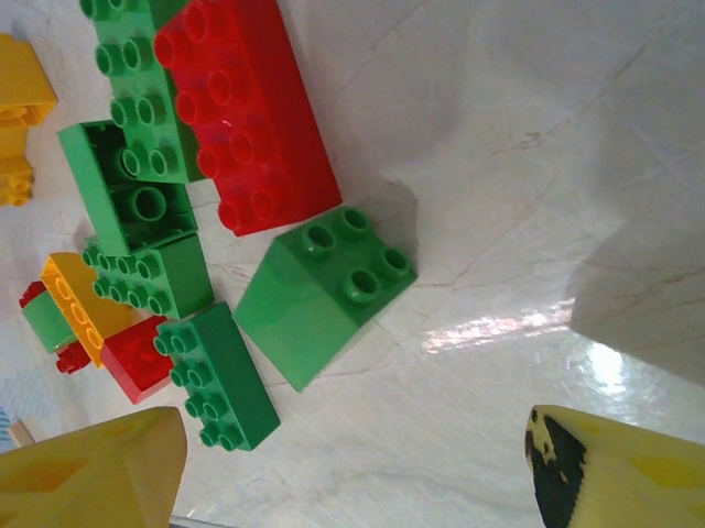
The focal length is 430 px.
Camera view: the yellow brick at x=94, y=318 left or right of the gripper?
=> left
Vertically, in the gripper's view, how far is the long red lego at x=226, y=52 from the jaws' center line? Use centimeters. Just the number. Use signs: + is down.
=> -7.3
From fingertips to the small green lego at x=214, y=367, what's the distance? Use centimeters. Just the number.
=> 10.3
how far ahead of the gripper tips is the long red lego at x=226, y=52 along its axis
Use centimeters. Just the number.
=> 5.8
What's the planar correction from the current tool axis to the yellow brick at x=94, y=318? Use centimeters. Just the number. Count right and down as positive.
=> [-13.5, 5.2]
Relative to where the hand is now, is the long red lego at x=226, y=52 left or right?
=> left
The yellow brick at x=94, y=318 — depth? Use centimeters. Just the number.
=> 22.5
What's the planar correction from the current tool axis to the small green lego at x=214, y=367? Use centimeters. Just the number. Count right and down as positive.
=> [-5.7, 4.5]
